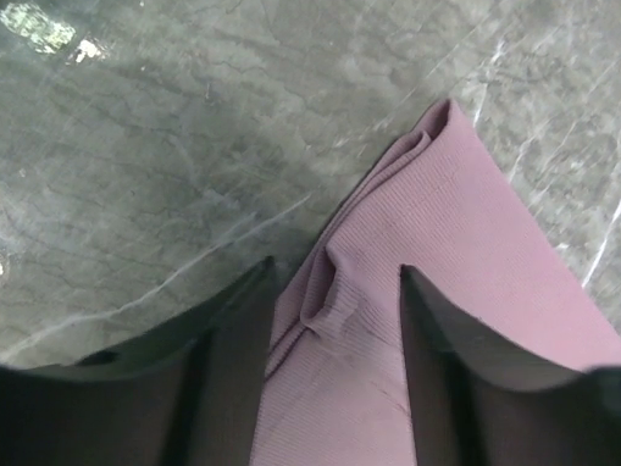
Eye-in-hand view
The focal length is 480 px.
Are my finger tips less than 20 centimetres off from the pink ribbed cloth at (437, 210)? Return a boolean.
True
